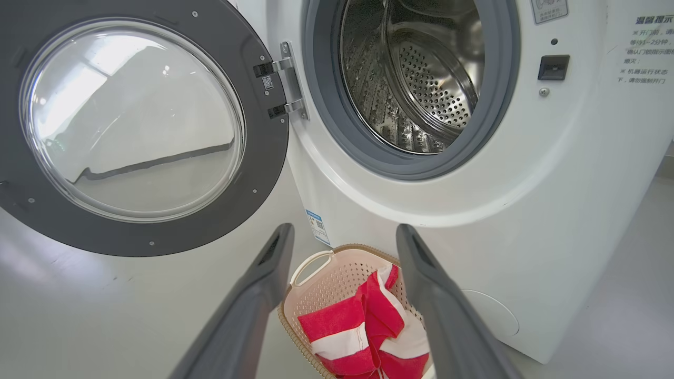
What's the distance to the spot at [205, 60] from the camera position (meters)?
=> About 0.404 meters.
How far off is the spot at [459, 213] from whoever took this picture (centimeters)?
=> About 40.1 centimeters.
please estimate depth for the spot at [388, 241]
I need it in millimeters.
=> About 542 millimeters.
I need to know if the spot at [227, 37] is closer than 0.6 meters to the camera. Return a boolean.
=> True
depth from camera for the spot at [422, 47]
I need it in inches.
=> About 26.2 inches.
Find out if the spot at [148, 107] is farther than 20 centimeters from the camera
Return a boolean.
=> True
